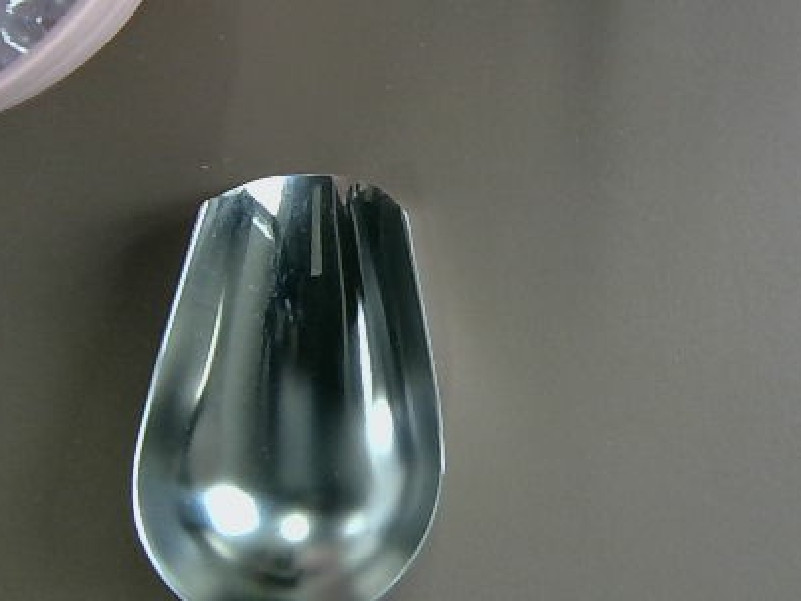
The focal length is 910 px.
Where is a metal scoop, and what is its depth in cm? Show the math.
Pixel: (287, 467)
Edges: (148, 403), (442, 468)
Span in pixels = √((442 − 148)² + (468 − 403)²) = 301 px
Physical span ≈ 9.6 cm
Distance from the camera = focal length × physical span / span in pixels = 910 × 9.6 / 301 = 29.0 cm
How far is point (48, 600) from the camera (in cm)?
32.0
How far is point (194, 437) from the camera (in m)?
0.294
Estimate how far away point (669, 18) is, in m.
0.333
